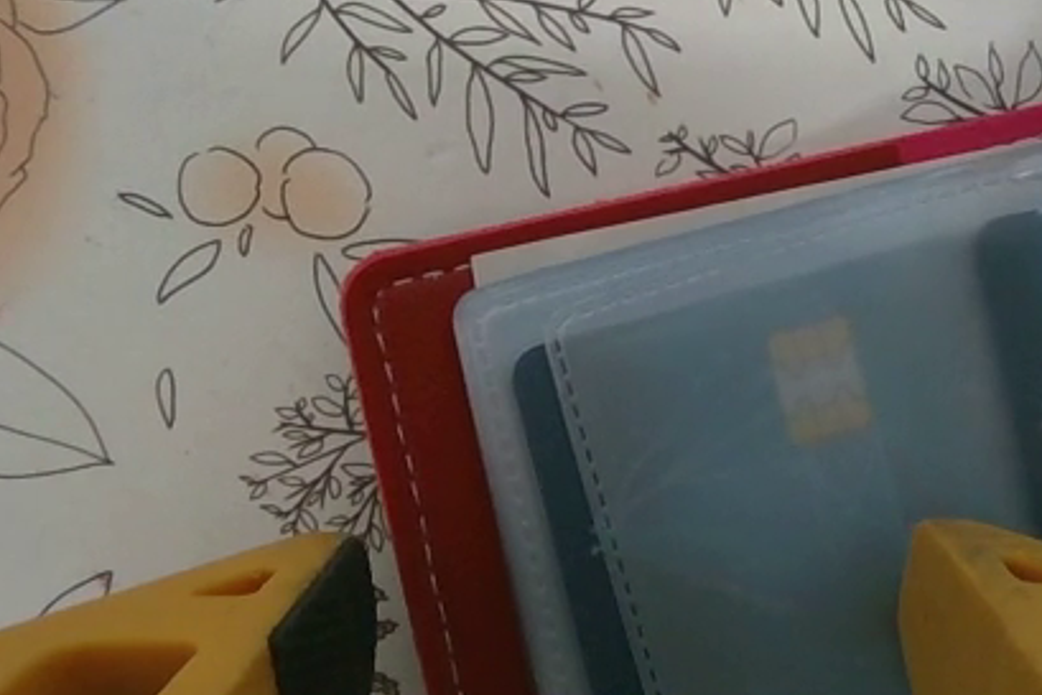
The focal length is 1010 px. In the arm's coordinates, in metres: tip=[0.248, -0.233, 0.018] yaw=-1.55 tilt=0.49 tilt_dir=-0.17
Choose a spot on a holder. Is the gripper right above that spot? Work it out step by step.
Holder: pixel (411, 462)
Going straight down, the gripper lands at: (636, 577)
Offset right in the image ≈ -0.021 m
Offset up in the image ≈ 0.011 m
Image right, in the arm's axes = (cos(yaw), sin(yaw)) = (cos(-1.55), sin(-1.55)) = (0.021, -1.000)
Image up, in the arm's axes = (-sin(yaw), cos(yaw)) = (1.000, 0.021)
Move = offset right × image right + offset up × image up = -0.021 × (0.021, -1.000) + 0.011 × (1.000, 0.021) = (0.011, 0.021) m
Goal = tip + move = (0.248, -0.233) + (0.011, 0.021) = (0.259, -0.212) m
Distance to move = √(0.011² + 0.021²) = 0.024 m
Lined up (within 0.02 m)? 0.024 ≥ 0.02, so no
